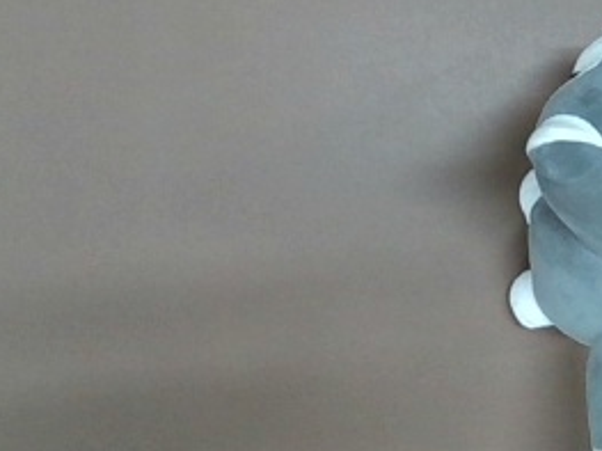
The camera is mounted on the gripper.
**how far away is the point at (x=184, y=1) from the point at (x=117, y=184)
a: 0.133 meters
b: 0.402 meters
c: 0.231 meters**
a

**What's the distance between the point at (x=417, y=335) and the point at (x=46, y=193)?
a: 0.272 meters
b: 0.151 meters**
a

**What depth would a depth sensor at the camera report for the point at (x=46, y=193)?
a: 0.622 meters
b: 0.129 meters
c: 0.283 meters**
a

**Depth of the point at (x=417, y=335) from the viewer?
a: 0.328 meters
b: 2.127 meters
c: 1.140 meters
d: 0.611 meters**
d

